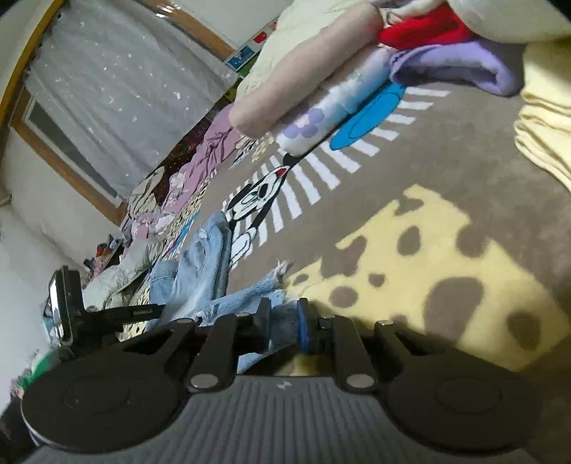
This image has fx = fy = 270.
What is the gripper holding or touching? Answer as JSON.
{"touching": "blue denim-like fabric"}
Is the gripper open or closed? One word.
Closed
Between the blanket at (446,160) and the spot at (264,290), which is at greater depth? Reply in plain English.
Between the spot at (264,290) and the blanket at (446,160), the one that lies farther from the camera is the spot at (264,290).
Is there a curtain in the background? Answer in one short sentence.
Yes, a grey curtain hangs in the background.
